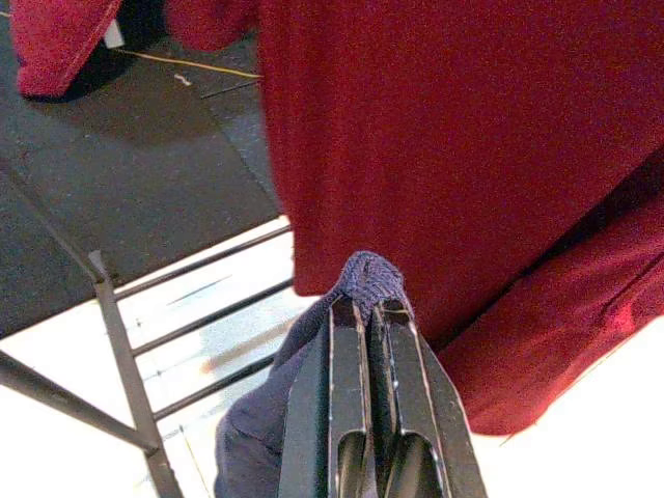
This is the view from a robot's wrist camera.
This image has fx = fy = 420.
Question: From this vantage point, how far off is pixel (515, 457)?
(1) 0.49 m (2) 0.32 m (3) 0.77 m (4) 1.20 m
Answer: (3) 0.77 m

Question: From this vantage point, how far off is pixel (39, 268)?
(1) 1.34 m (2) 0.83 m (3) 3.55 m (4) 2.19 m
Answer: (2) 0.83 m

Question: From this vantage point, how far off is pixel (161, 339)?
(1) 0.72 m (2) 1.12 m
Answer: (1) 0.72 m

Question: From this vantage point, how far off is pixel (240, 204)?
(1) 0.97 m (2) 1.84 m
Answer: (1) 0.97 m

